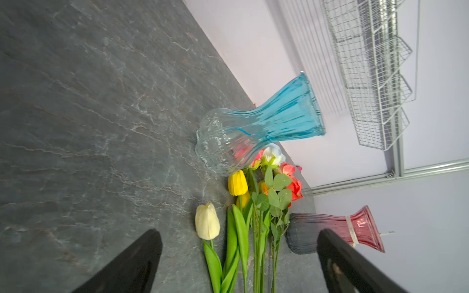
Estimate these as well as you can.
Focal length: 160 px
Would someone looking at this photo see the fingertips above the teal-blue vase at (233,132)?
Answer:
No.
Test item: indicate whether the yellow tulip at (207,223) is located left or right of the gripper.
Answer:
Left, judging by the image.
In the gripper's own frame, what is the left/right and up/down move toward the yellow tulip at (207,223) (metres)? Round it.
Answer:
Go 0.04 metres left and 0.10 metres down.
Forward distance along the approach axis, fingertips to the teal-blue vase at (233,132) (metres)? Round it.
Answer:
Approx. 0.16 metres.
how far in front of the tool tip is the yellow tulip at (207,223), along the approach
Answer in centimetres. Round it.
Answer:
Estimated 9 centimetres.
